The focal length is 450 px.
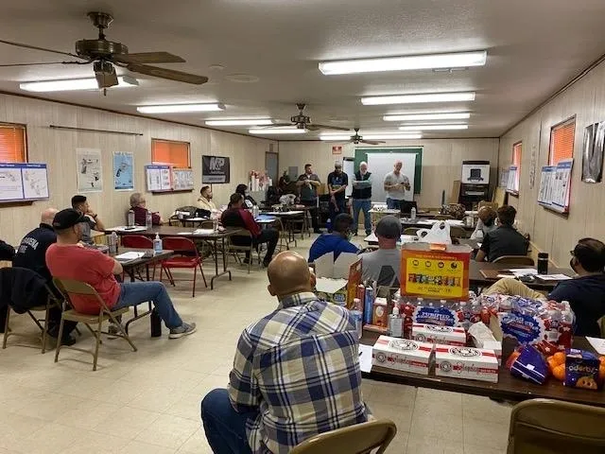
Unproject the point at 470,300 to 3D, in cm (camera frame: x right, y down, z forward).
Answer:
(83, 36, 221)

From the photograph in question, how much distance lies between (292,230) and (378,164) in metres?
3.55

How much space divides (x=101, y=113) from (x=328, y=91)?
3.80 metres

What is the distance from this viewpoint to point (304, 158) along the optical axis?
12914mm

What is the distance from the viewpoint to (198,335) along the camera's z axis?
166 inches

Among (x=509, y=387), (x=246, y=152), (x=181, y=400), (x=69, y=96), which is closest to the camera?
(x=509, y=387)

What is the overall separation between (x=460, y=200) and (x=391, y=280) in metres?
8.72

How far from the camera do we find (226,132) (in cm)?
1066

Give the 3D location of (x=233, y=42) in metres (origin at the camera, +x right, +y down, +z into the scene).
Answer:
(-0.52, -1.41, 3.42)

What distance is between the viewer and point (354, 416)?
1.51 metres

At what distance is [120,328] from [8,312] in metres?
1.16

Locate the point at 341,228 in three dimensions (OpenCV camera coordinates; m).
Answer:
(0.38, 0.01, 4.30)

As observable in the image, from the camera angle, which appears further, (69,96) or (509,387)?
(69,96)

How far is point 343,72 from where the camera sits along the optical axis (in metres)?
4.01

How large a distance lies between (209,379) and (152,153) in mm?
5867

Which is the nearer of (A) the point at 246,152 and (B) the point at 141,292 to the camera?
(B) the point at 141,292

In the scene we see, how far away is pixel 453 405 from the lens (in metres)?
3.00

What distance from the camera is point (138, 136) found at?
7805mm

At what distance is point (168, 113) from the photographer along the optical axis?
766 centimetres

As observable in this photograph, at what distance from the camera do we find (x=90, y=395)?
10.1 feet

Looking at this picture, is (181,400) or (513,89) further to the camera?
(513,89)

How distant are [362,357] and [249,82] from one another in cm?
382

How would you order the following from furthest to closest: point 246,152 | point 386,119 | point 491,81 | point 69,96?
point 246,152
point 386,119
point 69,96
point 491,81
